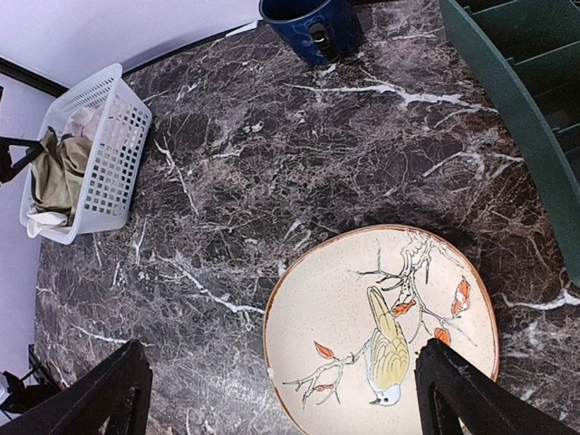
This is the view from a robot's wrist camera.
Work out which of point <472, 109> and point <265, 75> is closer to the camera.
Point <472, 109>.
Given point <424, 101> and point <492, 238>, return the one farther from the camera.
Point <424, 101>.
Camera distance of point <284, 117> (millimetres)?
333 mm.
